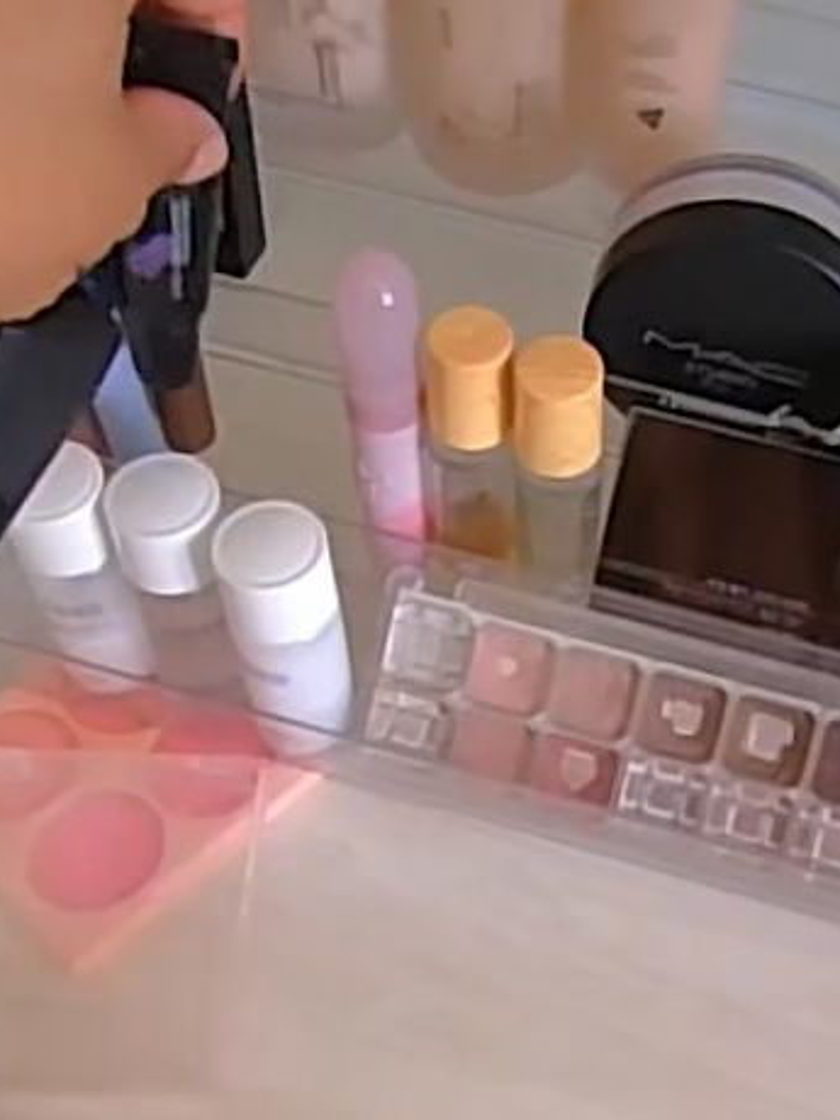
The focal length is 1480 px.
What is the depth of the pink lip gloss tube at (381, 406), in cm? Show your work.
Edge pixels: (370, 247), (401, 567)
Physical size: about 7.0 cm
Size in the image = sqrt((401 - 370)^2 + (567 - 247)^2) = 321 px
Depth = focal length * physical size / size in the image = 1480 * 7.0 / 321 = 32.3 cm
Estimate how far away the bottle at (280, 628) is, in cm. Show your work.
Edge pixels: (259, 500), (311, 756)
Physical size: about 6.0 cm
Size in the image = sqrt((311 - 259)^2 + (756 - 500)^2) = 261 px
Depth = focal length * physical size / size in the image = 1480 * 6.0 / 261 = 34.0 cm
